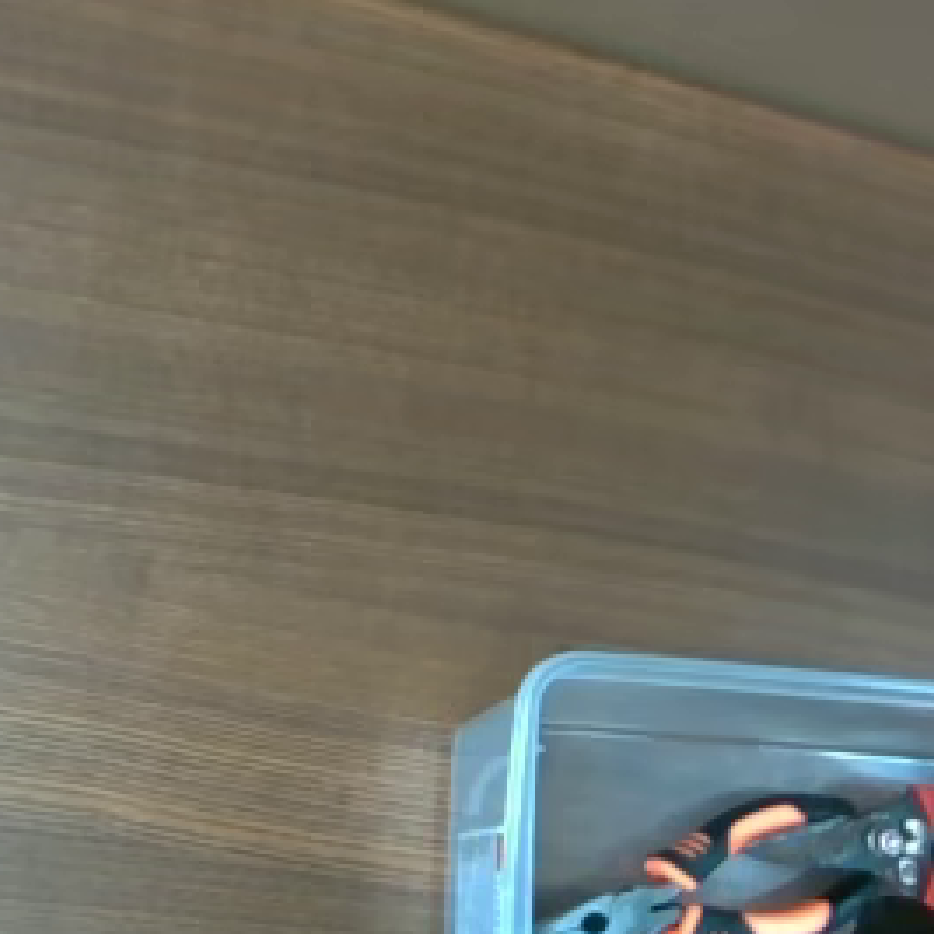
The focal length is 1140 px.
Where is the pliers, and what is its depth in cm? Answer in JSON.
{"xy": [890, 848], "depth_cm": 43.5}
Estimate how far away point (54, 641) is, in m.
0.413
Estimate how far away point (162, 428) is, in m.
0.441
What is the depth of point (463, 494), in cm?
45.9
